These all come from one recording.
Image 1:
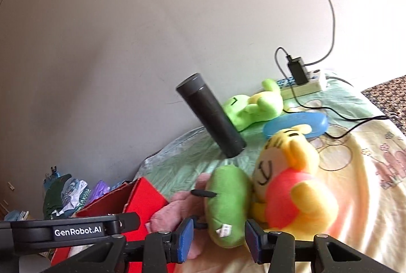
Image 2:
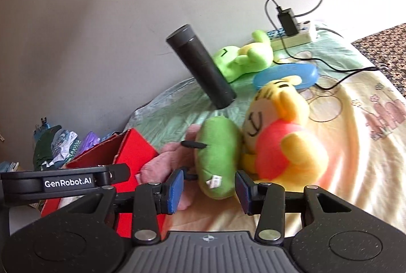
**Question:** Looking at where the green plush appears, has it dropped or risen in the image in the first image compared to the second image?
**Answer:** dropped

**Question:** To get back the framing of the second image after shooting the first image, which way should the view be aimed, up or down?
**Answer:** down

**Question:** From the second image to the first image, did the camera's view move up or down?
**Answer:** up

